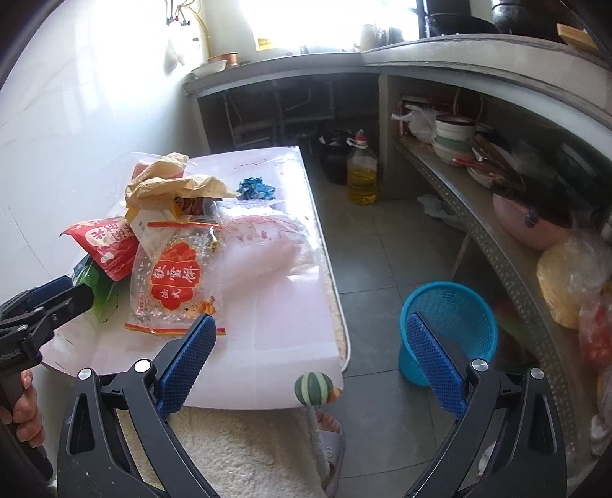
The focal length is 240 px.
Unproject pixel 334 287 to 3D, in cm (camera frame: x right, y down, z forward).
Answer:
(2.0, 3.8, 24.5)

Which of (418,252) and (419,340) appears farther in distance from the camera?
(418,252)

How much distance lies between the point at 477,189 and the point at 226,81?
1.22 meters

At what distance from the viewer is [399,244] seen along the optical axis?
95.1 cm

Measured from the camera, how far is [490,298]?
62.5cm

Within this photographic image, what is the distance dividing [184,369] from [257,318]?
0.15m

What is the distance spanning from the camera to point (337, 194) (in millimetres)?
1284

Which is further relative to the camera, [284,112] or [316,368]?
[284,112]

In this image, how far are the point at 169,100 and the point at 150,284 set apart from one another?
107.6cm

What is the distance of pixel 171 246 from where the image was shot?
238 millimetres

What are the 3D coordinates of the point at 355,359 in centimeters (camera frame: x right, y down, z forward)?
(11.7, 31.5, 62.5)

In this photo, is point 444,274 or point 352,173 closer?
point 444,274

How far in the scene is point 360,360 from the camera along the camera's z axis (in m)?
0.62

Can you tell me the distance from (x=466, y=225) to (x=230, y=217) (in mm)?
564

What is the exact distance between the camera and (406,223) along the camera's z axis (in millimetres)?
1050

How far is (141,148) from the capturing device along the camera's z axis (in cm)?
64.9

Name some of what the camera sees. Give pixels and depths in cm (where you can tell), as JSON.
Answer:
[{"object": "oil bottle", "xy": [362, 172], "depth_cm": 109.1}, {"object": "fluffy white cloth", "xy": [245, 452]}, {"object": "red label", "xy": [174, 284], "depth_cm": 21.6}, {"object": "blue mesh bin", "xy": [446, 326]}]

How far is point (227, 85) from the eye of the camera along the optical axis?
939 millimetres
